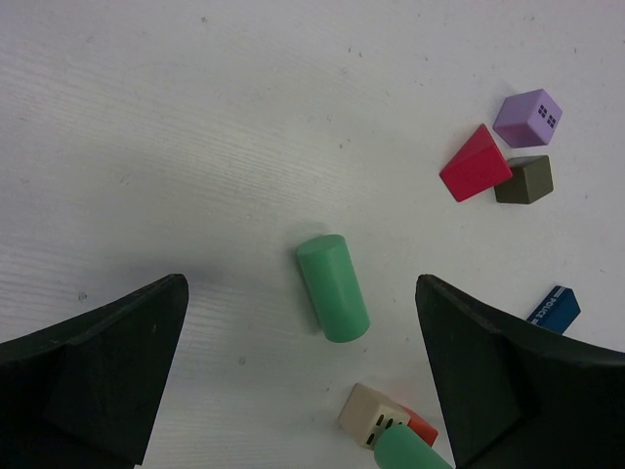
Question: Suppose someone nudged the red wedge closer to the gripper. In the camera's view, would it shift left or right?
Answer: left

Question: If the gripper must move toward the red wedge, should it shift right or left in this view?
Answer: right

